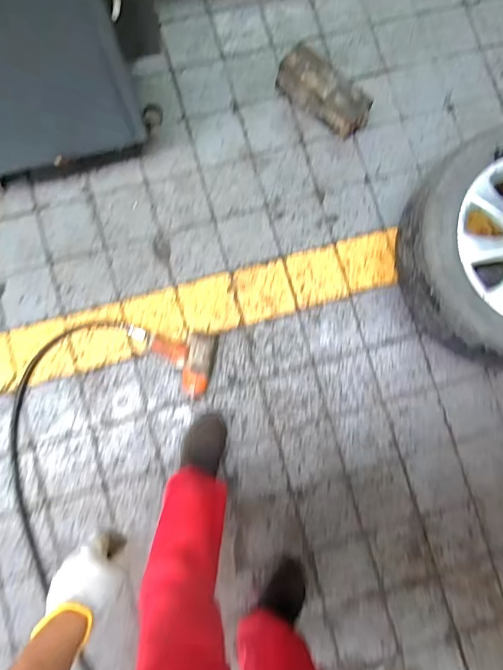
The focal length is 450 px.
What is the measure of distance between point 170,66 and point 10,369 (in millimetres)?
954

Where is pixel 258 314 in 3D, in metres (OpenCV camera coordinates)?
(0.019, -0.057, 1.230)

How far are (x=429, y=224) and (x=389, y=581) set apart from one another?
922 mm

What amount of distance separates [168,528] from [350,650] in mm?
643

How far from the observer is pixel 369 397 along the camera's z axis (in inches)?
47.99

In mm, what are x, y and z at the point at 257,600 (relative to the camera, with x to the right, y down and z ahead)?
(16, 667, 1128)

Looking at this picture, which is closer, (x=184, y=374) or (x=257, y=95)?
(x=184, y=374)

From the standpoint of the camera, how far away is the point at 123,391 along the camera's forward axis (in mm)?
1201

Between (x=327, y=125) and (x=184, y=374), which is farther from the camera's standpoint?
(x=327, y=125)

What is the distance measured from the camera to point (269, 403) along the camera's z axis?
3.951 feet

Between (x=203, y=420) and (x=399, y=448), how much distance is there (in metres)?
0.538

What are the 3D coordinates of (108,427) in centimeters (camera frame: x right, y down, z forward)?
(-37.8, 24.6, 118.8)

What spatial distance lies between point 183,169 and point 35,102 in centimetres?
42.3

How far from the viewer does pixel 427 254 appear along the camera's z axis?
1057 mm

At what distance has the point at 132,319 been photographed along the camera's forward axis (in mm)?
1210

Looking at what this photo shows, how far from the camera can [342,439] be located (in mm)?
1204

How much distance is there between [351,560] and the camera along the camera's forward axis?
3.856ft

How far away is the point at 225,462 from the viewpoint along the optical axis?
46.74 inches

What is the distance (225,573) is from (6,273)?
980 millimetres

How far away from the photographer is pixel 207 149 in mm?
1258
